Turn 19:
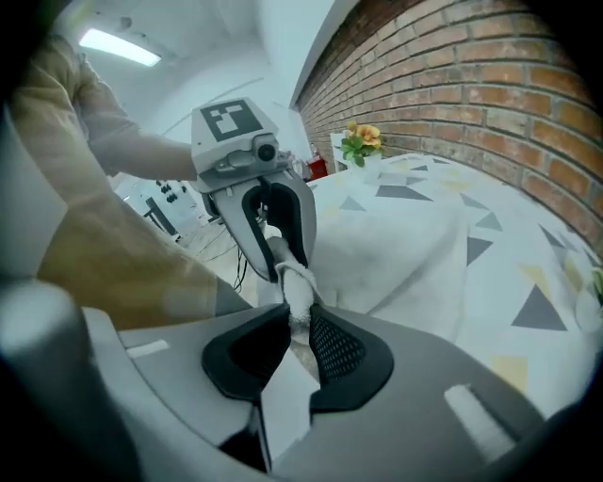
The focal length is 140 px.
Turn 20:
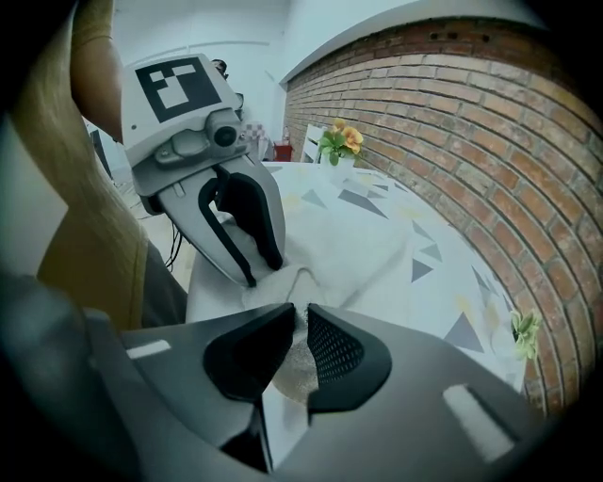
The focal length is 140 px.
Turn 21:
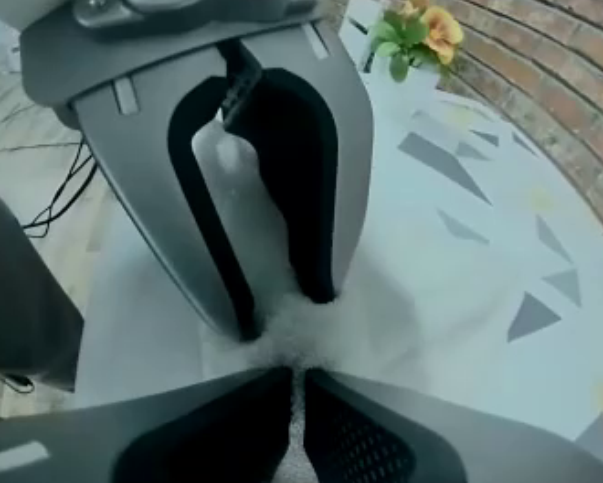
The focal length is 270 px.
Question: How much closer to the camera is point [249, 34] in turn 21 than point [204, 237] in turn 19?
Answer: 2256 millimetres

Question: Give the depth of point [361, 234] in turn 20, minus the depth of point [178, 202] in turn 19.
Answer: -2252 millimetres

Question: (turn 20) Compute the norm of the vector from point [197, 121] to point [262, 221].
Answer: Roughly 97 millimetres

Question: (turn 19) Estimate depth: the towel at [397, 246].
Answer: Roughly 168 millimetres

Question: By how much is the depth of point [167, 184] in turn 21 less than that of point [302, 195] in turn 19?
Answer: 51 millimetres

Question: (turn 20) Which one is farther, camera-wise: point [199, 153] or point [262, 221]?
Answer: Point [262, 221]

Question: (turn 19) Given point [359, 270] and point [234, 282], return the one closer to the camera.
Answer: Point [359, 270]

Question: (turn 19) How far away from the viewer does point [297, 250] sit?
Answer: Roughly 125 millimetres

